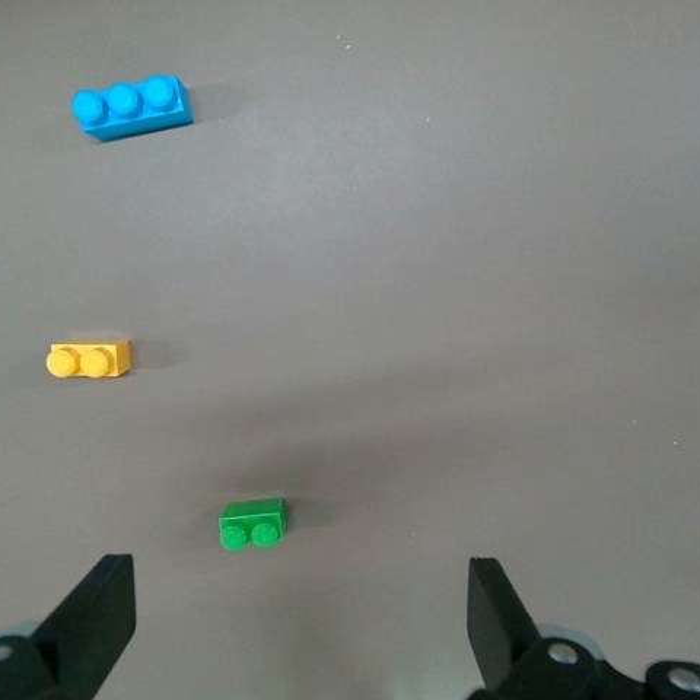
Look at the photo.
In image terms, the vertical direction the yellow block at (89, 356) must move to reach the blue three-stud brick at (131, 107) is up.
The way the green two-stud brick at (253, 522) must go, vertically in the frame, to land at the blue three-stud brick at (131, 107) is up.
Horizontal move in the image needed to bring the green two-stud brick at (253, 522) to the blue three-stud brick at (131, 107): left.
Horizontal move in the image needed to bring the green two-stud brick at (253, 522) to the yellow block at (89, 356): left.
